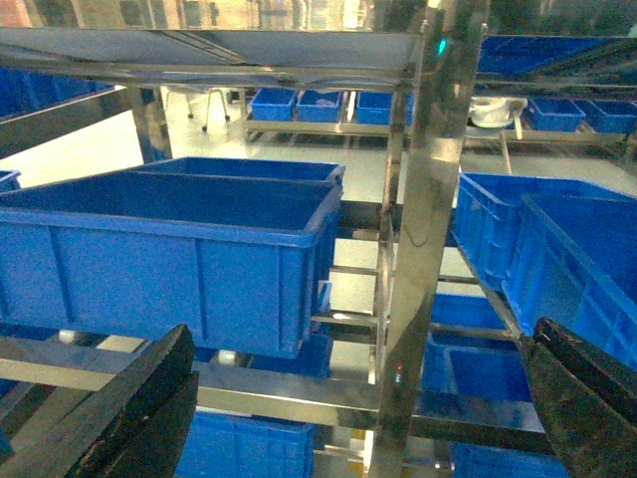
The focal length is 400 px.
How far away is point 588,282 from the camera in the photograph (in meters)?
0.394

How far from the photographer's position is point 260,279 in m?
0.469

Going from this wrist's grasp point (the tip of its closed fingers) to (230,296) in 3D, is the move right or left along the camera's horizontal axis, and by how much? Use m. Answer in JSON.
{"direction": "left", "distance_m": 0.126}

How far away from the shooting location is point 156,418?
8.1 centimetres

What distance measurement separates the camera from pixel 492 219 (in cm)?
73.6

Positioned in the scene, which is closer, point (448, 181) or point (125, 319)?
point (448, 181)

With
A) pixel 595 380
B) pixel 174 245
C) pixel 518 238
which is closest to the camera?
pixel 595 380

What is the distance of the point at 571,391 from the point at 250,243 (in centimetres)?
39.6

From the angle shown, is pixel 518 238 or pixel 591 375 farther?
pixel 518 238

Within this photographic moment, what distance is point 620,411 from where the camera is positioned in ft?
0.237

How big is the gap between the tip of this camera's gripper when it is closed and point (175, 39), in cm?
36.3

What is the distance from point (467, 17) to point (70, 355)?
568mm

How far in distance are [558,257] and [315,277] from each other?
29.7cm

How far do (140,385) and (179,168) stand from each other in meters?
1.104

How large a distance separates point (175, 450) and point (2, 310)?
2.013 ft

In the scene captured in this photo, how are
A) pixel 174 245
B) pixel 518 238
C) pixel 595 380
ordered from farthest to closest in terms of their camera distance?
1. pixel 518 238
2. pixel 174 245
3. pixel 595 380

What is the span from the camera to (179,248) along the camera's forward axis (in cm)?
46.9

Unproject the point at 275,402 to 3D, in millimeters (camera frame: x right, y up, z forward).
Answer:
(-61, -180, 466)

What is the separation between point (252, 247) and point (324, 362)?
53.9cm

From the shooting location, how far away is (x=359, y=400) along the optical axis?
45.8cm

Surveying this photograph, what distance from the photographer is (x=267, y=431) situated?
28.21 inches

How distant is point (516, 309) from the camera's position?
0.593 meters

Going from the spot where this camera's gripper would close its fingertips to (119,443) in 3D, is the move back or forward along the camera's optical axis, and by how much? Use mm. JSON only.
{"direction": "back", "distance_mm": 30}

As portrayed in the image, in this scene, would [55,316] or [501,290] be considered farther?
[501,290]

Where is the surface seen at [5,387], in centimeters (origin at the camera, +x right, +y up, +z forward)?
(-66.3, -28.7, 82.2)

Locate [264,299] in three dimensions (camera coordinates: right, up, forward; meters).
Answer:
(-0.075, -0.060, 0.479)

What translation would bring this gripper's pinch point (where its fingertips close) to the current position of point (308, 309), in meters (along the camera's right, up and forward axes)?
(-0.034, -0.055, 0.413)
